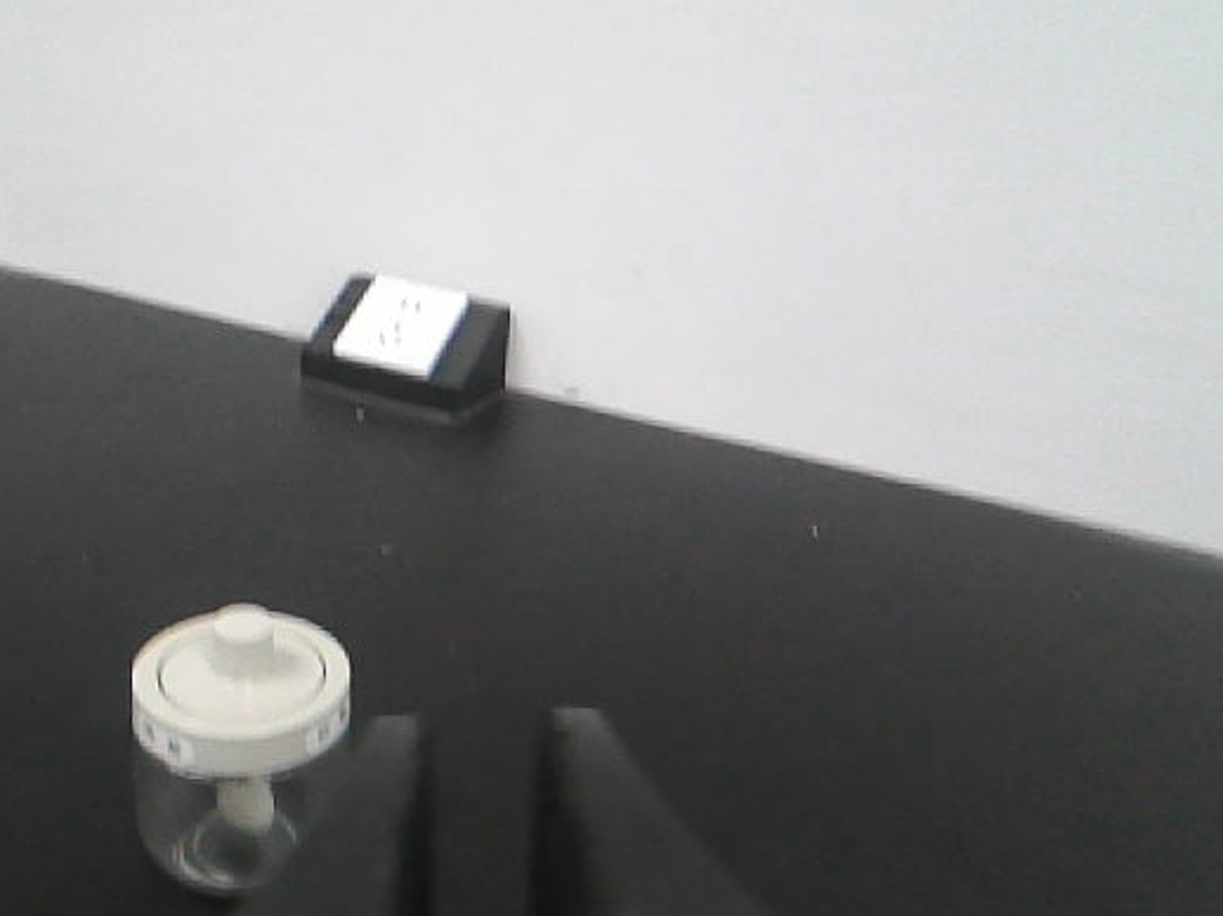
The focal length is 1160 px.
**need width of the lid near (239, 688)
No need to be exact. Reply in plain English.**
To fit around the lid near (239, 688), the fingers should spread 8 cm.

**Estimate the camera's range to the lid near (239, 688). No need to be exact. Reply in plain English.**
The depth of the lid near (239, 688) is 42 cm.

